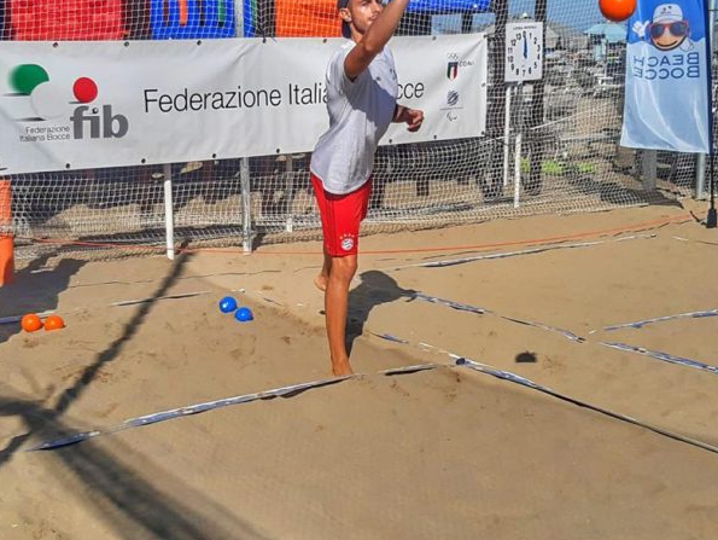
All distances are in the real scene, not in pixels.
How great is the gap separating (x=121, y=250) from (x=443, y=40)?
3725mm

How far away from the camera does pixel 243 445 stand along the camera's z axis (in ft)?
13.1

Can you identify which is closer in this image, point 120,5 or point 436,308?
point 436,308

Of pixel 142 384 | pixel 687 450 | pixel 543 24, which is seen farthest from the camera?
pixel 543 24

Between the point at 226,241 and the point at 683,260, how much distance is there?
13.5ft

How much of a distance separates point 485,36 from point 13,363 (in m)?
5.95

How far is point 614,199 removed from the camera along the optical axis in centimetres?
1069

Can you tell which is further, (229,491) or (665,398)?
(665,398)

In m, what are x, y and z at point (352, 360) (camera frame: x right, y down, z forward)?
(-0.04, 0.52, 5.20)

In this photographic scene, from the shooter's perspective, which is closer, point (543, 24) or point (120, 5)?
point (120, 5)

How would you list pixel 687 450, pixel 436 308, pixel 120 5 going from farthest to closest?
pixel 120 5
pixel 436 308
pixel 687 450

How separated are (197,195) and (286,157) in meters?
1.05

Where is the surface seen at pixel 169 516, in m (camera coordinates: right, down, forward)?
(-0.70, 0.91, 3.34)

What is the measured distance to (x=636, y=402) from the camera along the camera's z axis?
4.61 m

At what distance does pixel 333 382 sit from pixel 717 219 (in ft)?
20.8

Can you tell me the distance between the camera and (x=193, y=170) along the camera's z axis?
8.94 meters

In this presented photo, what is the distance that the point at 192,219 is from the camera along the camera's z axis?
8733 millimetres

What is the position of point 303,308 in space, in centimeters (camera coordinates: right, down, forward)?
(-39, 27, 627)

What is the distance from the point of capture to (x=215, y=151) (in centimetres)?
768

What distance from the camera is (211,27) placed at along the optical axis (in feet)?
26.4

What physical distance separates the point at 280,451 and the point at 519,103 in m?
6.83

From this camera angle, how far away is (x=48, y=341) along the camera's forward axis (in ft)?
18.0

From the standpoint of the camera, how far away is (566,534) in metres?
3.29
